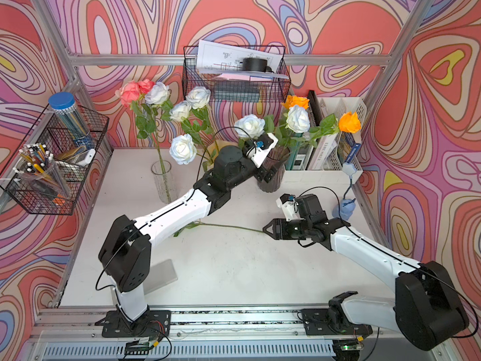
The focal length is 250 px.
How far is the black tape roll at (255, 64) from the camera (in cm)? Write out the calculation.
Physical size ≈ 8.8 cm
Endpoints: (242, 63), (268, 65)
Size in pixels = sqrt((268 - 242)^2 + (65 - 63)^2) = 26 px
Depth = focal length * physical size / size in pixels = 250 * 8.8 / 26 = 84.6 cm
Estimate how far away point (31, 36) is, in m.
0.75
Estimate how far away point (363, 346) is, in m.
0.71
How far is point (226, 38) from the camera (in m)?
0.88
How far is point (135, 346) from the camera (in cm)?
73.1
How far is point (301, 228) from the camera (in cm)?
73.0
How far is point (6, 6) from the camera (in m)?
0.67
